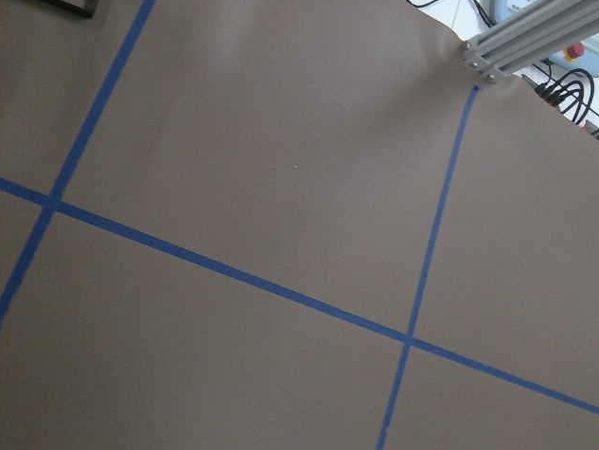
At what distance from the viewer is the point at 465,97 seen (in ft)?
1.923

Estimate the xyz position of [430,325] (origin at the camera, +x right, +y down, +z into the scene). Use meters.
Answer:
(0.159, 0.122, 0.535)

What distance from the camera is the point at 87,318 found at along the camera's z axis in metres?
0.390

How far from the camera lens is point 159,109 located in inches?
16.88

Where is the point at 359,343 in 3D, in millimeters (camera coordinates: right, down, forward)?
(67, 133, 495)

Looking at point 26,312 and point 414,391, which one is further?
point 414,391

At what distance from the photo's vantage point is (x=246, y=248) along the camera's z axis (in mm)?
452

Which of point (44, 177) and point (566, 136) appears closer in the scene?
point (44, 177)

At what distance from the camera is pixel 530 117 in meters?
0.632

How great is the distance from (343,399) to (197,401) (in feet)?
0.522

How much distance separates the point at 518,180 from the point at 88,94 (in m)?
0.544

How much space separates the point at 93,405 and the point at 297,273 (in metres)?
0.226

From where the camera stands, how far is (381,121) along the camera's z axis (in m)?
0.530

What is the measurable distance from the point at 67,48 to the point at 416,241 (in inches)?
16.58

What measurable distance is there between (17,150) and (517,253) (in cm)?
59.5

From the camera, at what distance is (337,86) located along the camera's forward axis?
1.673ft

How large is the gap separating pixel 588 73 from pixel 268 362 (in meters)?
0.780

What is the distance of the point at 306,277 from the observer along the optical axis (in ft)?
1.561

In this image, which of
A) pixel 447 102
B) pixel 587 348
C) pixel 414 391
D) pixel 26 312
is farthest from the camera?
pixel 587 348

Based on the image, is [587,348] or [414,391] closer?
[414,391]

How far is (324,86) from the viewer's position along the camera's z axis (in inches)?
19.81

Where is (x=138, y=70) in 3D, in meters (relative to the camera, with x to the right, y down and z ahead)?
(-0.155, -0.149, 0.424)

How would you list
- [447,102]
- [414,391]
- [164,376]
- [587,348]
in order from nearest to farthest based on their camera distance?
[164,376] < [414,391] < [447,102] < [587,348]
